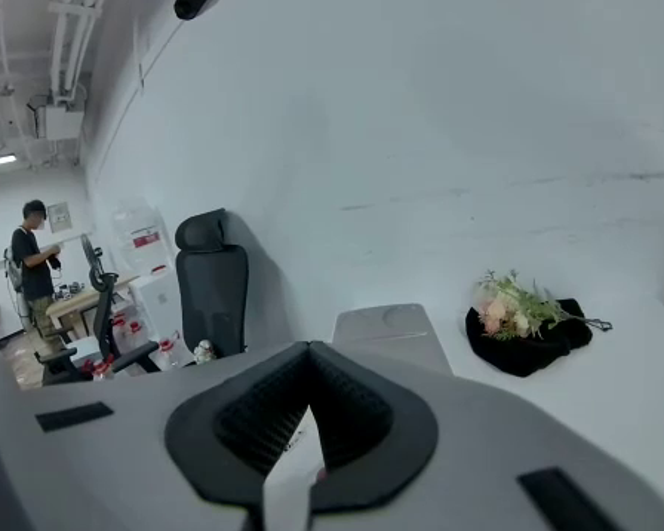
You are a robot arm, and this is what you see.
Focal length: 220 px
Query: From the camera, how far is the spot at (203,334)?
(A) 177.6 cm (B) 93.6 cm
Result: B
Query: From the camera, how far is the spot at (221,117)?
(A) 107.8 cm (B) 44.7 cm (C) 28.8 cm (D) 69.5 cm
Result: D
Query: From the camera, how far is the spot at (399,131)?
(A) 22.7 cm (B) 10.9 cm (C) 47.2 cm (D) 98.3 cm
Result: C
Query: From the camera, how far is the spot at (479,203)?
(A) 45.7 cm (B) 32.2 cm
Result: A
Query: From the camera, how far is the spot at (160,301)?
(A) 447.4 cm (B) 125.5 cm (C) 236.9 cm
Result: B
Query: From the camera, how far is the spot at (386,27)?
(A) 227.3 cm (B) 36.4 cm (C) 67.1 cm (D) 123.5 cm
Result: B
